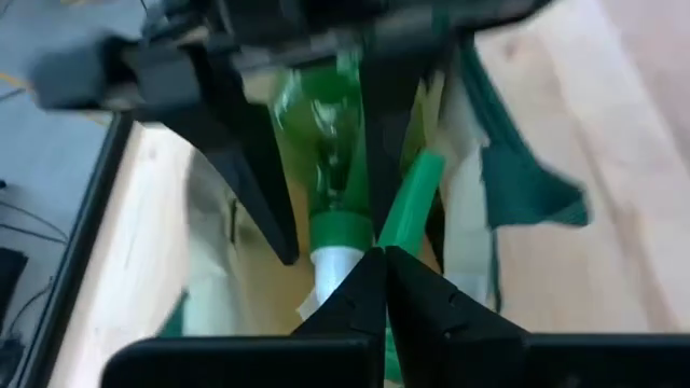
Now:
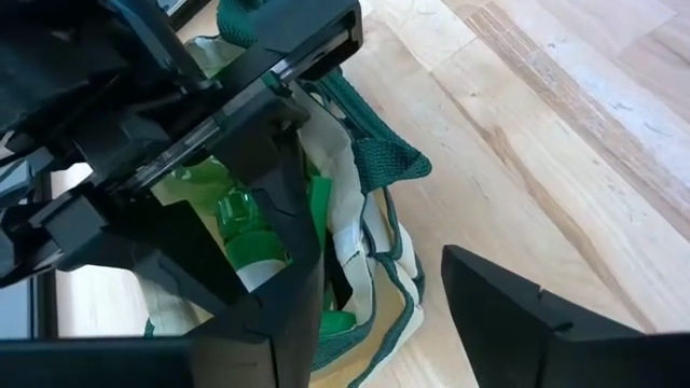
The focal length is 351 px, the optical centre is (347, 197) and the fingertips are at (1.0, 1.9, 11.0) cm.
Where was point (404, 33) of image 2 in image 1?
[564, 67]
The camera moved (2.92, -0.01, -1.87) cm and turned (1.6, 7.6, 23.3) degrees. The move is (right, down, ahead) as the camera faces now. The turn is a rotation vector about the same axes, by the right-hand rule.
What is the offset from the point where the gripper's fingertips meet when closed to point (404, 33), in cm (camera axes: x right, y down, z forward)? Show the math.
Same point in image 1: (564, 67)
Lens distortion: small
Corrected for the turn = (564, 67) rotated by (-1.6, -7.6, -23.3) degrees = (443, 24)
Shift in x = 443 - 404 = 39 px
Pixels from centre = 443 - 347 = 96 px
Depth = (focal length * move right - pixels from centre * move ahead) / shift = (351 * 2.92 - 96 * (-1.87)) / 39 = (1024.92 - (-179.52)) / 39 = 1204.44 / 39 = 30.9 cm
Right of the camera = (x - centre x) * depth / focal length = (404 - 347) * 30.9 / 351 = 5.0 cm
Down from the camera = (y - centre y) * depth / focal length = (33 - 197) * 30.9 / 351 = -14.4 cm
Offset = (right, down, depth) - fingertips = (5.0, -14.4, 30.9) - (1.0, 1.9, 11.0) = (4.0, -16.3, 19.9) cm
Between the fingers? no
